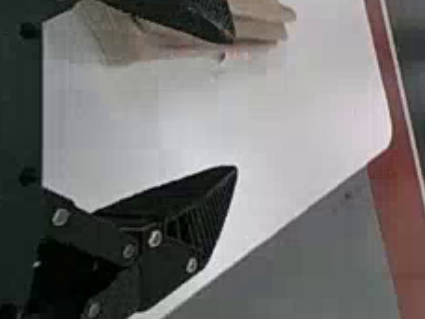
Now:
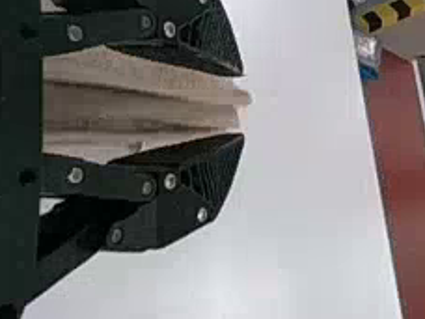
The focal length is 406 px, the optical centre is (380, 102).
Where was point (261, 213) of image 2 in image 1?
out of view
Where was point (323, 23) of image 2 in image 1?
out of view
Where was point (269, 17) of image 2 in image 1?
out of view
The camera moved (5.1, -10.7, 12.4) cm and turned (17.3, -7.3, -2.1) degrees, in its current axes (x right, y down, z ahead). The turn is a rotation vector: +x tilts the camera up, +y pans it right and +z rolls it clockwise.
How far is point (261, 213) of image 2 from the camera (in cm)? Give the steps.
Match in image 1: out of view, so can't triangulate
Estimated depth ≈ 32.4 cm
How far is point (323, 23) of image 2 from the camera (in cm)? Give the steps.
Match in image 1: out of view, so can't triangulate
Estimated depth ≈ 48.1 cm
